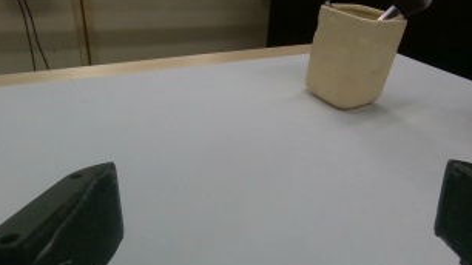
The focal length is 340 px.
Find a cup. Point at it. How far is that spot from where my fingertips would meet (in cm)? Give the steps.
Where the fingertips would meet: at (274, 175), depth ≈ 11.4 cm
Cup: at (357, 40), depth ≈ 36.6 cm
Forward = object depth − fingertip depth = 36.6 − 11.4 = 25.2 cm
Right of the fingertips ≈ 11.2 cm
Down from the fingertips ≈ -13.1 cm
Total distance = √(forward² + right² + down²) = √(25.2² + 11.2² + (-13.1)²) = 30.5 cm
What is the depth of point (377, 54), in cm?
37.7
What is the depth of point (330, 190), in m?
0.280
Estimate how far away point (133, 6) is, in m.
1.431
